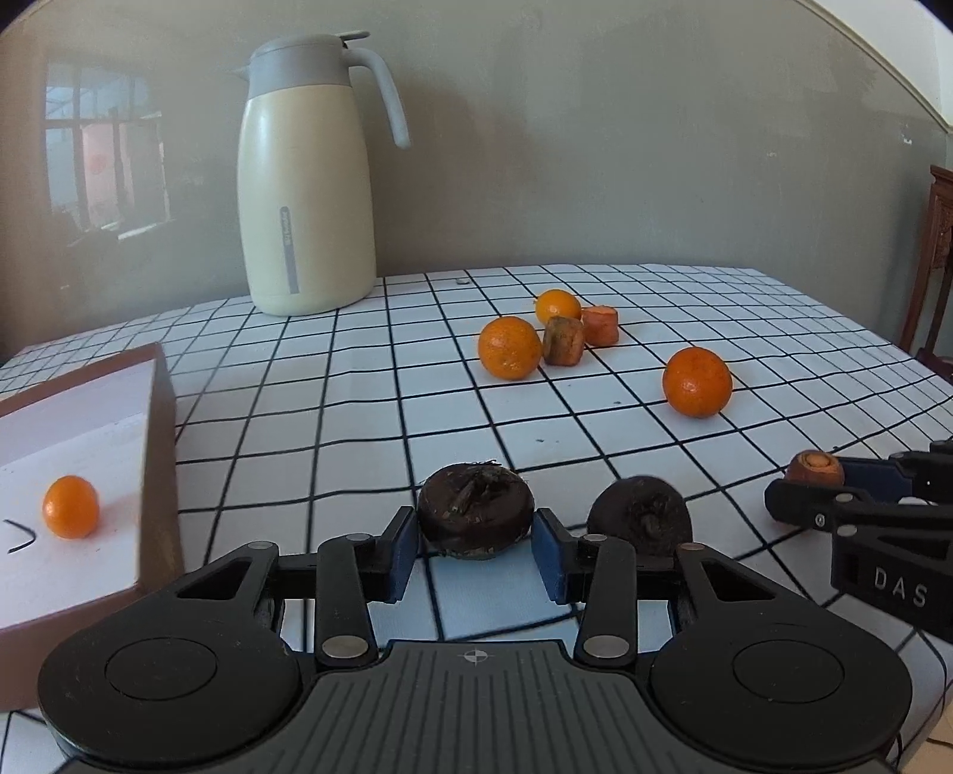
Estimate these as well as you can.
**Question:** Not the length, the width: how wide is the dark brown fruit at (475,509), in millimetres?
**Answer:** To fit around the dark brown fruit at (475,509), the fingers should spread 39 mm.

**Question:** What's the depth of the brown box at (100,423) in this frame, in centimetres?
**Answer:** The brown box at (100,423) lies at roughly 23.2 cm from the camera.

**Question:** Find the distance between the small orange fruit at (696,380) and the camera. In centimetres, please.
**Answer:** In this image, the depth of the small orange fruit at (696,380) is roughly 23.3 cm.

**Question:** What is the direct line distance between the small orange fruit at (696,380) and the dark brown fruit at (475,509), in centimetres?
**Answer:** Measured point to point, the small orange fruit at (696,380) and the dark brown fruit at (475,509) are 16.3 cm apart.

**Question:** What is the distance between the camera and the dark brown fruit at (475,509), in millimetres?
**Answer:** From the lens, the dark brown fruit at (475,509) is about 143 mm away.

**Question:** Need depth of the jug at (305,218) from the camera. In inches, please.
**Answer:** Seen from the camera, the jug at (305,218) lies at a depth of 13.7 in.

